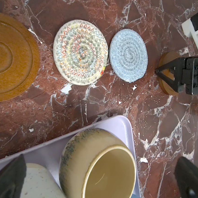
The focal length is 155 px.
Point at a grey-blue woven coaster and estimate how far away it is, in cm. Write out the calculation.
Pixel: (128, 55)
Edge pixels: (120, 30), (136, 80)
Apparent span = √((136 − 120)² + (80 − 30)²) = 52 px
True span ≈ 10.5 cm
Depth = focal length × true span / apparent span = 155 × 10.5 / 52 = 31.3 cm
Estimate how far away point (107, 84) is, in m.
0.306
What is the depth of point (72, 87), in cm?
26.6
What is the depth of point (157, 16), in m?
0.394
